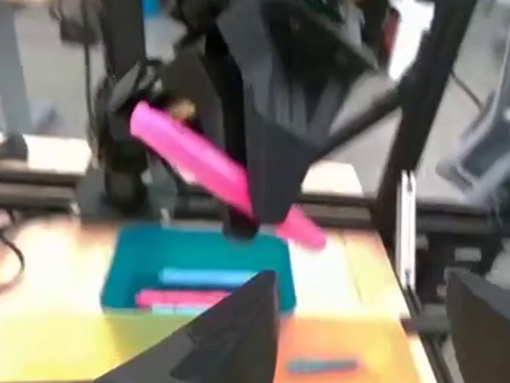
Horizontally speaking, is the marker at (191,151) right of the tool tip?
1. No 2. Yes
1
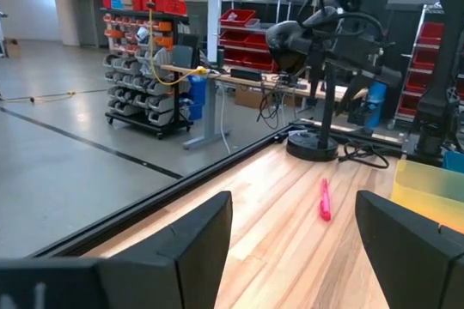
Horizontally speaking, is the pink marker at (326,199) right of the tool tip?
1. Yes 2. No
1
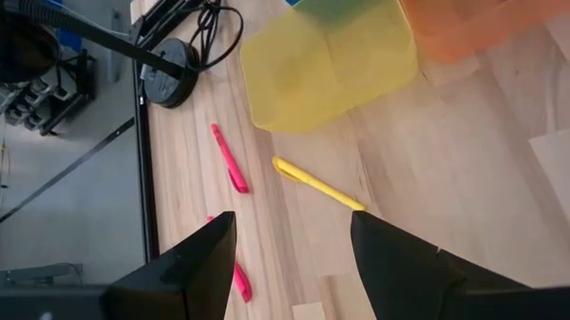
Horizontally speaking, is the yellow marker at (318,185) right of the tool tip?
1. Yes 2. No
1
